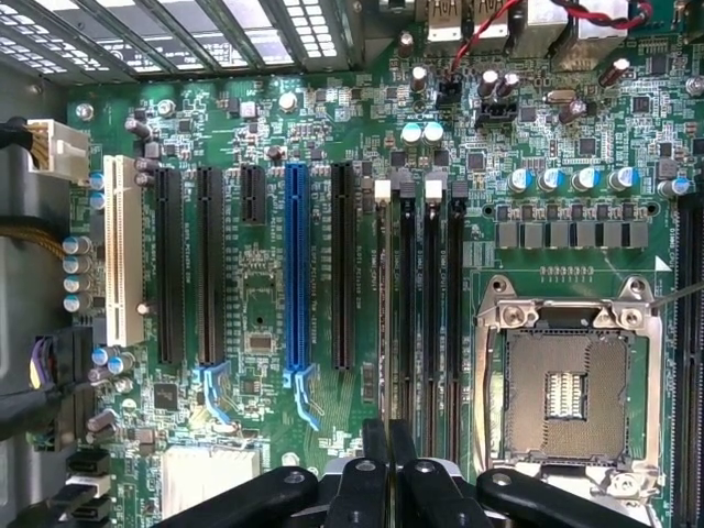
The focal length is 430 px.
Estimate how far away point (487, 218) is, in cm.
18.8
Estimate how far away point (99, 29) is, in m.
0.16
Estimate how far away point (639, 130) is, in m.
0.18
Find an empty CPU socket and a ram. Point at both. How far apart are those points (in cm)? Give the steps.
Empty CPU socket: at (567, 389), depth ≈ 18.5 cm
Ram: at (384, 309), depth ≈ 19.0 cm
Gap across the image ≈ 8.6 cm
Depth gap = 19.0 − 18.5 = 0.5 cm
Total distance = √(gap across the image² + depth gap²) = √(8.6² + 0.5²) = 8.6 cm
